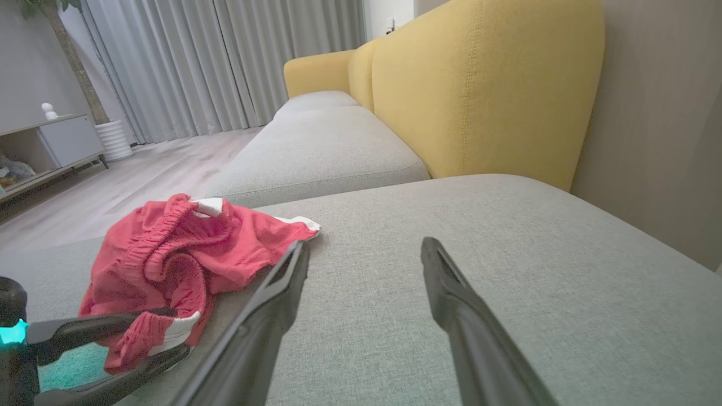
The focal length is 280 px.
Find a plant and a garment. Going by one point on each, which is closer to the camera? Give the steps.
Plant: at (88, 91), depth: about 250.4 cm
Garment: at (186, 250), depth: about 21.8 cm
Depths: 21.8 < 250.4
Closer: garment
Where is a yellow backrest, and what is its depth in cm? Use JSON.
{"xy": [485, 71], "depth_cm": 50.7}
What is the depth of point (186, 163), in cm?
229.8
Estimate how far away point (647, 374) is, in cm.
16.6
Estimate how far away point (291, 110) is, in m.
1.699
